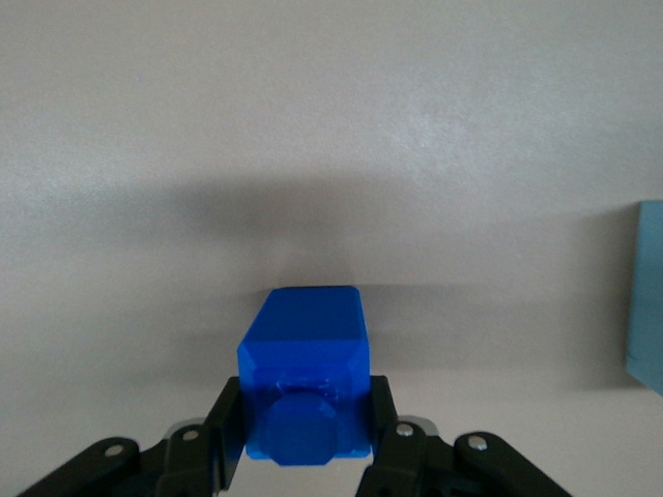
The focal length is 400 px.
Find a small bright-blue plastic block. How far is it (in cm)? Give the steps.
Position in the image: (303, 352)
Opposite edges: (239, 375), (369, 375)
Size in the image = 369 - 239 = 130 px
True size ≈ 4.4 cm
Distance from the camera = focal length · true size / size in the image = 400 · 4.4 / 130 = 13.5 cm
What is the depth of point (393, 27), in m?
0.183
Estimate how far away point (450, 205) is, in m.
0.198
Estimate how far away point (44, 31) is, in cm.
18.8
